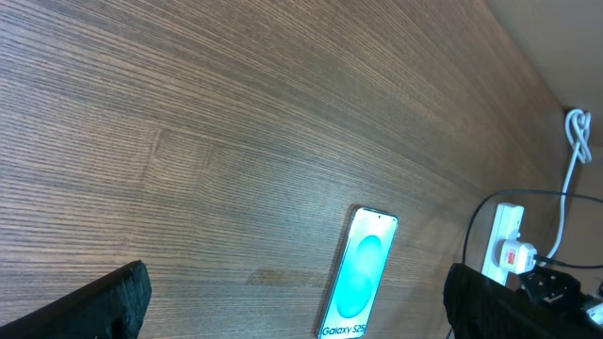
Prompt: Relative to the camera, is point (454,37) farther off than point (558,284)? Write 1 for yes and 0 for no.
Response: 0

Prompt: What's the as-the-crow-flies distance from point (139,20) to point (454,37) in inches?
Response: Approximately 13.6 inches.

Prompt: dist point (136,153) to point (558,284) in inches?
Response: Approximately 23.1 inches.

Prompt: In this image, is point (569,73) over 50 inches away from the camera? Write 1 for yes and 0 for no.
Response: 0

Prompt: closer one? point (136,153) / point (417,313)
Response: Point (136,153).

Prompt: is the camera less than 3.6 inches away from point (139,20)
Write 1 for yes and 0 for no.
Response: 0

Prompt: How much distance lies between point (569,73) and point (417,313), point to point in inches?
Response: Approximately 18.0 inches.

